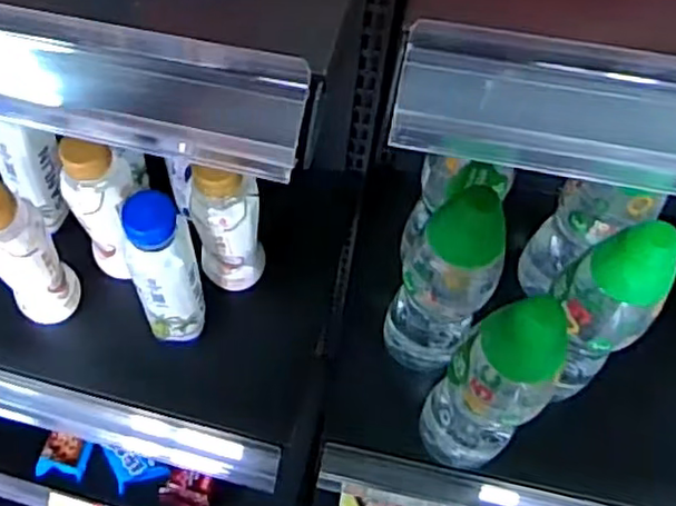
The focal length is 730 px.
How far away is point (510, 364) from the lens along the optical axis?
1.560 feet

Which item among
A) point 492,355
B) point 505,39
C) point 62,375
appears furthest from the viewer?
point 62,375

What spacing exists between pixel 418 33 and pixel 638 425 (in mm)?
662

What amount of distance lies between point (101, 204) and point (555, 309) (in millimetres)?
355

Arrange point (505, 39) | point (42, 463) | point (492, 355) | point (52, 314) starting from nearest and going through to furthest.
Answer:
point (505, 39)
point (492, 355)
point (52, 314)
point (42, 463)

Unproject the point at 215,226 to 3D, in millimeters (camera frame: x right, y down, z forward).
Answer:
(-101, -22, 591)

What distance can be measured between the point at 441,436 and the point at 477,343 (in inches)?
5.66

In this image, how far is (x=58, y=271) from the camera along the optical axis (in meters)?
0.627

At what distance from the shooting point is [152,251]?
534mm

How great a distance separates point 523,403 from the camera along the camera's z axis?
1.690 feet

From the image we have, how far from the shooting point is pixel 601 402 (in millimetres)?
851

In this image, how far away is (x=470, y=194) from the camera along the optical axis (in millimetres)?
491

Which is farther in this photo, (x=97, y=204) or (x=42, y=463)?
(x=42, y=463)

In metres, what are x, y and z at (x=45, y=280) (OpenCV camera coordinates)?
(-0.258, 0.024, 0.614)

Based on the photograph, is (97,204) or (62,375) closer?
(97,204)

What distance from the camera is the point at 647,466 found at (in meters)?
0.818

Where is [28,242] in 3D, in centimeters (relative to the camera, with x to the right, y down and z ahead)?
(-24.8, -0.8, 55.8)

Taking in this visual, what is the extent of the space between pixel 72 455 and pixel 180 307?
650 millimetres

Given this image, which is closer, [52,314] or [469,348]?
[469,348]

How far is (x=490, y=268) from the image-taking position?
0.539m

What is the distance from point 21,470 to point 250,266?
0.718m

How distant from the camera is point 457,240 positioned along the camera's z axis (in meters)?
0.509

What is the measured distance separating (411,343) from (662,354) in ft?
1.056
